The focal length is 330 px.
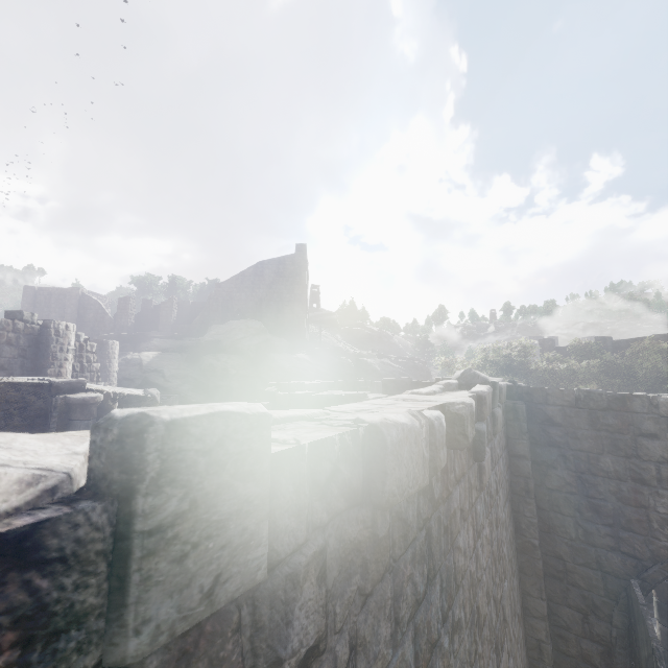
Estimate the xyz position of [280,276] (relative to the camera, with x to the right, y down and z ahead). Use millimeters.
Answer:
(-6246, -6732, 38812)

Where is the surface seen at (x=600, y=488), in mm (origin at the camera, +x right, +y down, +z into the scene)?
(4962, 2884, 6215)

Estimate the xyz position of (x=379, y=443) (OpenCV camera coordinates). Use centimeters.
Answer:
(21, 49, 152)

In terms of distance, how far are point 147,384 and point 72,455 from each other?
99.5 ft

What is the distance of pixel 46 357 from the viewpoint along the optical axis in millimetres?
13703

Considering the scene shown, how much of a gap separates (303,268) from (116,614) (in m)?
39.1

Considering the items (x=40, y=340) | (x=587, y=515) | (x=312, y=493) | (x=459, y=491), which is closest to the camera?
(x=312, y=493)

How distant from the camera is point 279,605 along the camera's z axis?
3.25 feet

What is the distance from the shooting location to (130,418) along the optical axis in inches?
26.5

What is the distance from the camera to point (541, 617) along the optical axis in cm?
620

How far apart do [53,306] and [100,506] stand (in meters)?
47.2

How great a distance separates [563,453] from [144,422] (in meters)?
7.96

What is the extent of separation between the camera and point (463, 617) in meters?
2.90

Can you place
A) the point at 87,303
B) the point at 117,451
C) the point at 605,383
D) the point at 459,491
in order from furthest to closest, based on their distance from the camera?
the point at 87,303 > the point at 605,383 > the point at 459,491 > the point at 117,451

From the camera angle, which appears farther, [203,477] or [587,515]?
[587,515]

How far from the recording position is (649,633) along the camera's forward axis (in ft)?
16.5

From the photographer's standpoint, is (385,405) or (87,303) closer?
(385,405)

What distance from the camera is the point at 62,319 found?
36500 mm

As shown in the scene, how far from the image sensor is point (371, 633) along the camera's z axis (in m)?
1.47

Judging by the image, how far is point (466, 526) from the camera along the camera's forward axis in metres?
3.20

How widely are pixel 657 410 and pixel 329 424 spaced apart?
23.6 feet

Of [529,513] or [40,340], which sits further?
[40,340]

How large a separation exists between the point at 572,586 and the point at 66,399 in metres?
11.6
